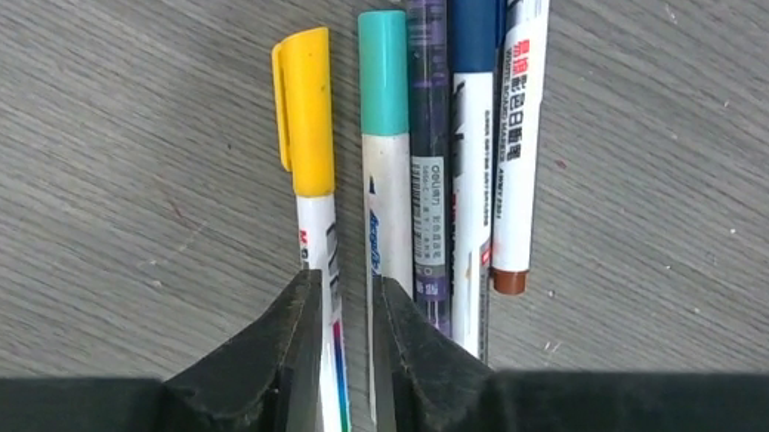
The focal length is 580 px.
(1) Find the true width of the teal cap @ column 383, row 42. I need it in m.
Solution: The teal cap @ column 383, row 42: about 0.01 meters.
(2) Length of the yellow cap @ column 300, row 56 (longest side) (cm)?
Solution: Maybe 4 centimeters.
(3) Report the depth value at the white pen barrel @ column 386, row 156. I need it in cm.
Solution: The depth is 15 centimeters.
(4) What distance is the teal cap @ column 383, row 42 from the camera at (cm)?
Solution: Somewhere near 14 centimeters.
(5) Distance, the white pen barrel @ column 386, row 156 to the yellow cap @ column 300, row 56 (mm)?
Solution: I get 32 millimeters.
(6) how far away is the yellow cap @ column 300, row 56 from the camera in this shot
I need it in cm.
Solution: About 14 centimeters from the camera.
